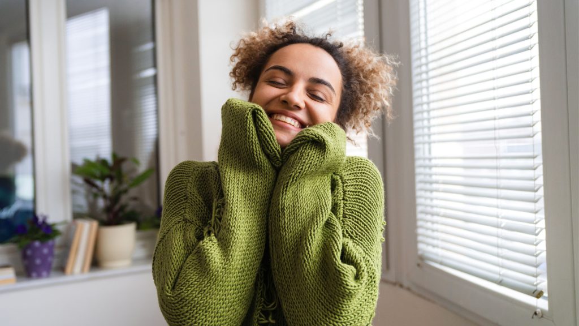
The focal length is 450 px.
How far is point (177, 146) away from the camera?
2.44m

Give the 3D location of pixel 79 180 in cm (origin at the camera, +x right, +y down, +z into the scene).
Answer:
(-104, 9, 224)

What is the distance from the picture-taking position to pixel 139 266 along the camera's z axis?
7.00 feet

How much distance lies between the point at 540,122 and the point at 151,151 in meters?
1.96

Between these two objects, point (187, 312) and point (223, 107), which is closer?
point (187, 312)

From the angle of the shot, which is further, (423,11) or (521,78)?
(423,11)

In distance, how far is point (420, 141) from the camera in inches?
53.3

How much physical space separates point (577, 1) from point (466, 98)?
0.36m

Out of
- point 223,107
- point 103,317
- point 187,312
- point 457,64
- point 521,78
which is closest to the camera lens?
point 187,312

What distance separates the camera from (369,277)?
2.41 feet

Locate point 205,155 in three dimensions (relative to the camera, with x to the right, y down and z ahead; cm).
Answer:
(-40, -3, 215)

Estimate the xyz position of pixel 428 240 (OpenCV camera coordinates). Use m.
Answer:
(0.42, 0.23, 1.36)

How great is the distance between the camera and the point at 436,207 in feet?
4.42

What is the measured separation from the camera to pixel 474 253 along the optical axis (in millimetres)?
1192

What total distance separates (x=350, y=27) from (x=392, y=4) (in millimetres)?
267

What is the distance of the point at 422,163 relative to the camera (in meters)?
1.35

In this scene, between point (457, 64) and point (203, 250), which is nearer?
point (203, 250)

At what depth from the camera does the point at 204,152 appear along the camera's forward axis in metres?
2.14

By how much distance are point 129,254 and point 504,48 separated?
1807mm

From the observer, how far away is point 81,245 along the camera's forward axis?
2.01 metres

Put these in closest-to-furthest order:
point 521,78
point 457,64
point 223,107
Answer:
1. point 223,107
2. point 521,78
3. point 457,64

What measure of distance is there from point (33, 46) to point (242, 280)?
1.90m

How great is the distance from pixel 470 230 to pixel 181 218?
77 centimetres
